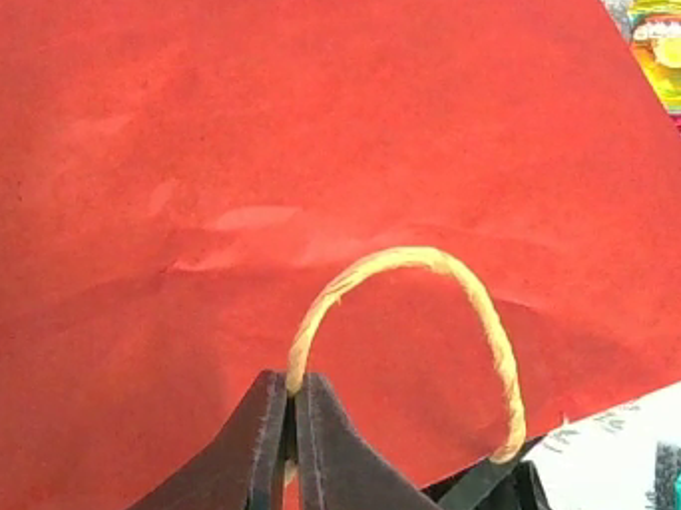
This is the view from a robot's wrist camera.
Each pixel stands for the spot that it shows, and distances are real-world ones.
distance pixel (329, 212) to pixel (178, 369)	67 millimetres.
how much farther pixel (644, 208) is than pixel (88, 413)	60 millimetres.
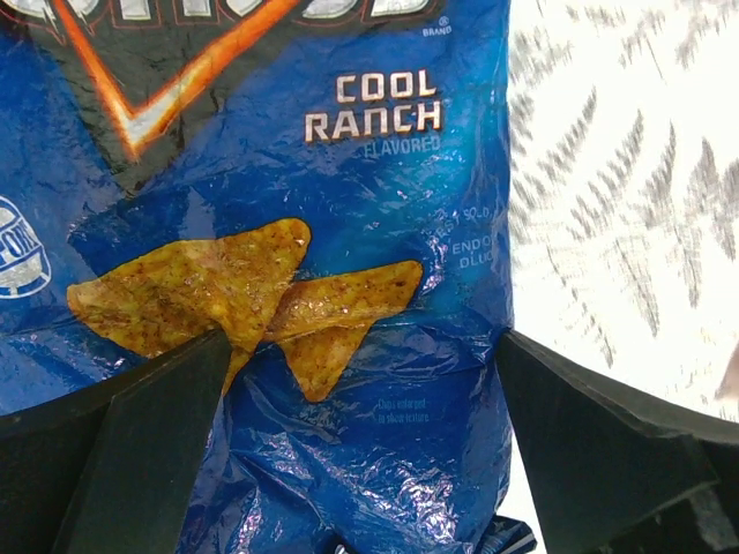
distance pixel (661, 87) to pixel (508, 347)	98 millimetres.
